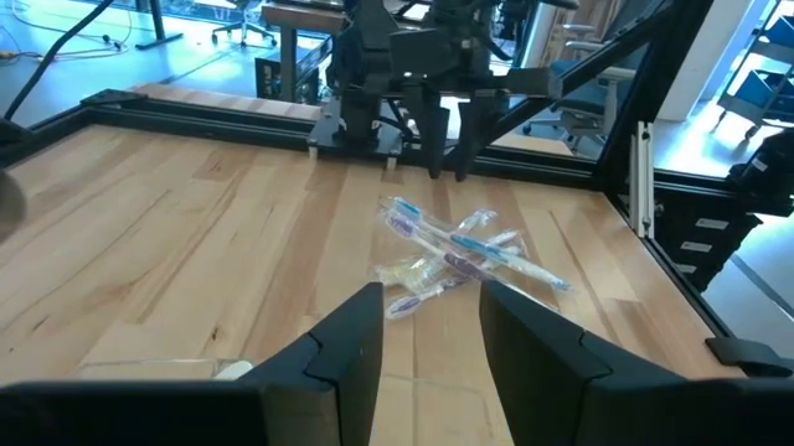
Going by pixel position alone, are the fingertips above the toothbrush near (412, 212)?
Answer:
No
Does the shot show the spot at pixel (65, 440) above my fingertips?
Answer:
No
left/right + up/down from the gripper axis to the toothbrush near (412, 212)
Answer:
Right 0.1 cm, down 6.7 cm
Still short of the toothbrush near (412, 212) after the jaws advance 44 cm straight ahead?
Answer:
No
